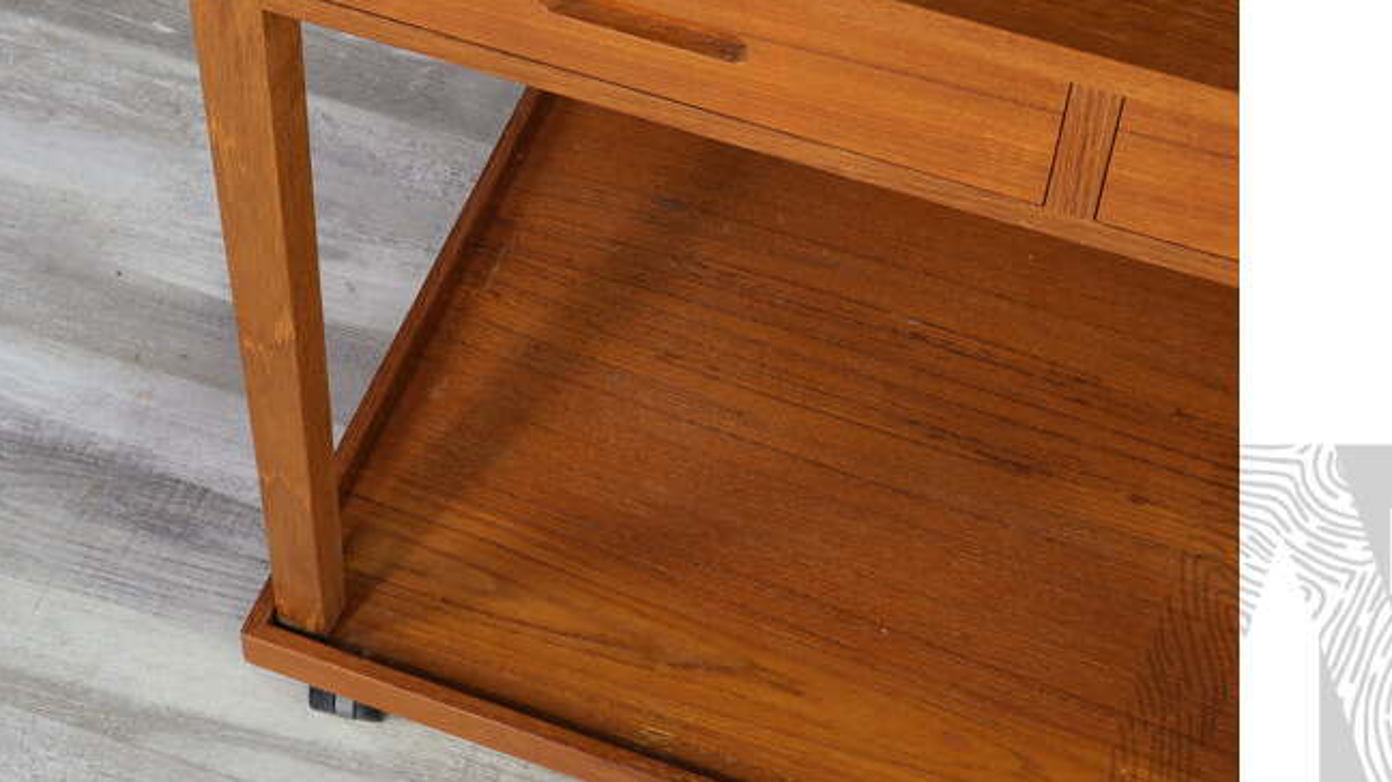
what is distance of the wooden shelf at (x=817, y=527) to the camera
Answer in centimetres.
134.4 cm
